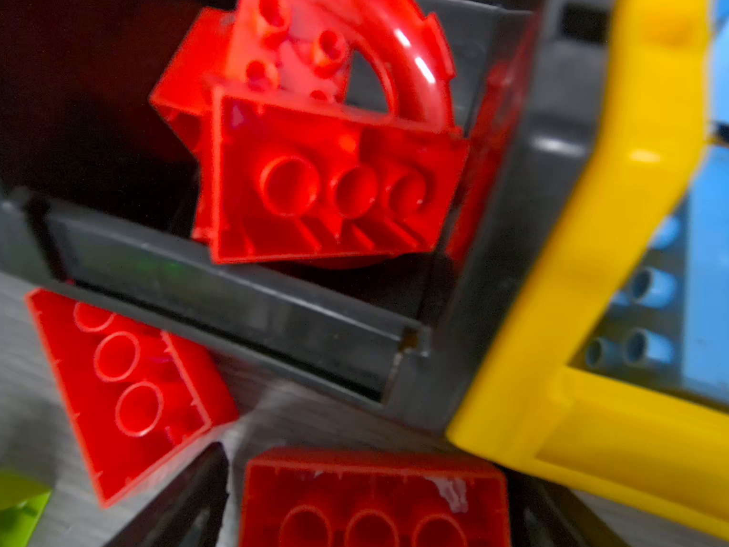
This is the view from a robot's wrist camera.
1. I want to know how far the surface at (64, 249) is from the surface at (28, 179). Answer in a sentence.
My estimate is 16mm.
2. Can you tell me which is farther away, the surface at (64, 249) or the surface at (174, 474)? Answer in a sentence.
I'd go with the surface at (174, 474).
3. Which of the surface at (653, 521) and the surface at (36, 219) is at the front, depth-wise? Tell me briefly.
the surface at (36, 219)
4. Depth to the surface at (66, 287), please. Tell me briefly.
Approximately 85mm.
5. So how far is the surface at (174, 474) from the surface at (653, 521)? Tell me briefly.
148mm
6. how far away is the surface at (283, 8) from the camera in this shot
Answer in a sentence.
The surface at (283, 8) sits about 81mm away.
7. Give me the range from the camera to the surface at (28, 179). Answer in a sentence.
It's roughly 74mm from the lens.
